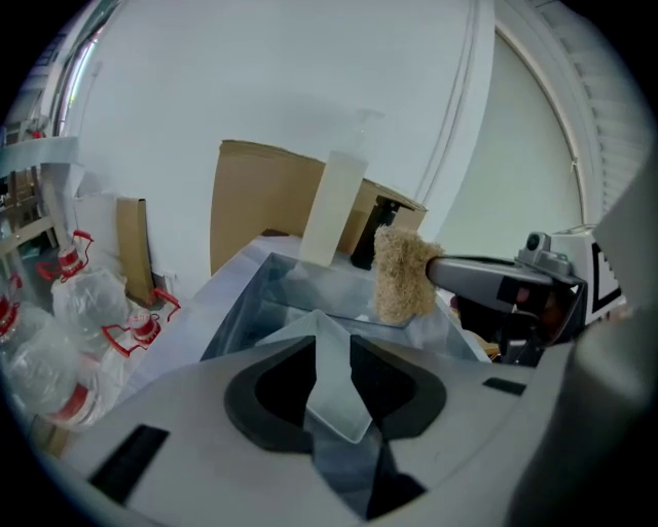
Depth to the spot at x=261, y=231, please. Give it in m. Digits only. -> 0.419
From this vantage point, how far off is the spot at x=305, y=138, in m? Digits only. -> 0.337
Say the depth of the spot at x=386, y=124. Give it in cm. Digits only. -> 32.5
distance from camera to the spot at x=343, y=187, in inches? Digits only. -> 9.7
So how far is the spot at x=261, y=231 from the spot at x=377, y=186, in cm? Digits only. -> 34.3
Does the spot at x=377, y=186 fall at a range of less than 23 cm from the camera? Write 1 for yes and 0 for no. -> 0
